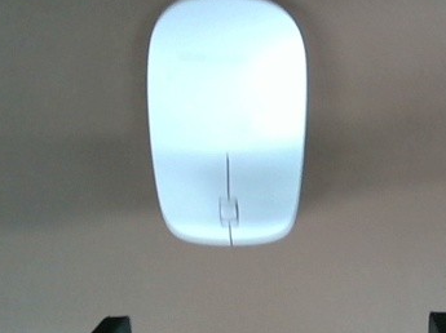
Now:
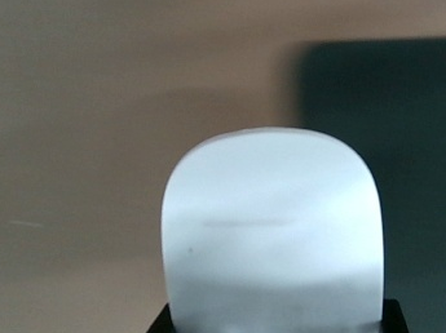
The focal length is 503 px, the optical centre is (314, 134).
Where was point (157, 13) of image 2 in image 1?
out of view
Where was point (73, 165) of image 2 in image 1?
[332, 88]
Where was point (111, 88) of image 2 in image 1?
[399, 20]
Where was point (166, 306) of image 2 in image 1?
on the gripper
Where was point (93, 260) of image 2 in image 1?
[306, 184]
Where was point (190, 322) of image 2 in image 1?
moved
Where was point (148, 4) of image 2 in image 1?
out of view
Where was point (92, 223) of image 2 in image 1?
[323, 148]
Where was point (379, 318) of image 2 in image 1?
on the gripper
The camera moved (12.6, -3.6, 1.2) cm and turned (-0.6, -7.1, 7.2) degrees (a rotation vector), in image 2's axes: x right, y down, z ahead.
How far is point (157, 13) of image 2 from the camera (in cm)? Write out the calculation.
In image 1: out of view, so can't triangulate
Depth by eye: about 17.0 cm
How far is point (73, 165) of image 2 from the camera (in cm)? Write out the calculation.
In image 1: (332, 88)
Lens distortion: small
Without the rotation = (332, 88) rotated by (0.6, 7.1, -7.2) degrees = (389, 76)
Shift in x = 389 - 73 = 316 px
Pixels from centre = 389 - 314 = 75 px
Depth = (focal length * move right - pixels from centre * move ahead) / shift = (503 * 12.6 - 75 * 1.2) / 316 = (6337.8 - 90) / 316 = 6247.8 / 316 = 19.8 cm
